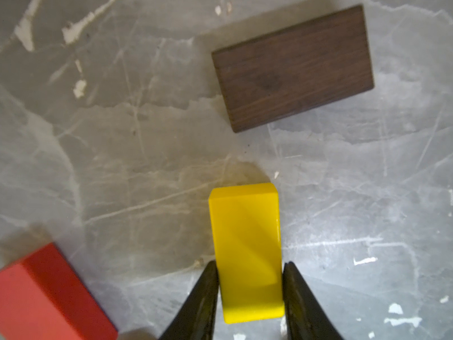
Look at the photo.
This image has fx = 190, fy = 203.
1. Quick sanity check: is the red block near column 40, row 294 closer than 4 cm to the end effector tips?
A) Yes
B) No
B)
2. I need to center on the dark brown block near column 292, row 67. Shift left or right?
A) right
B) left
A)
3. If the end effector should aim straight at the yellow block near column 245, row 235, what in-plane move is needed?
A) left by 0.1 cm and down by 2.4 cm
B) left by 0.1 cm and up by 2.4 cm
B)
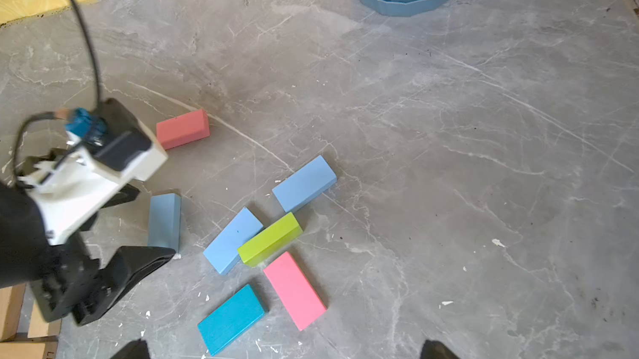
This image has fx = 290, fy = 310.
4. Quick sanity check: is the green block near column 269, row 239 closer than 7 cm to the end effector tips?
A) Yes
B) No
B)
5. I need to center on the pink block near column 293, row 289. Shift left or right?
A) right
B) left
A)
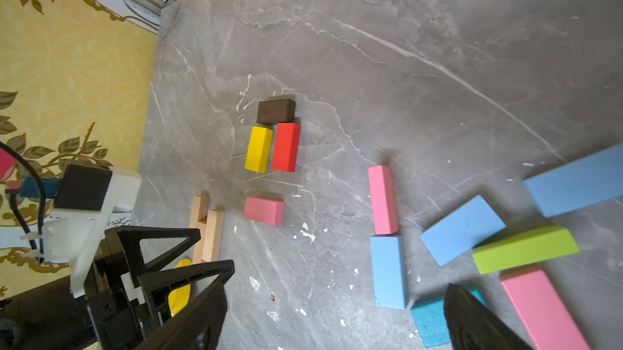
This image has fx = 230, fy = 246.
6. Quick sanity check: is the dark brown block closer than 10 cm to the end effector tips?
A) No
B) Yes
A)
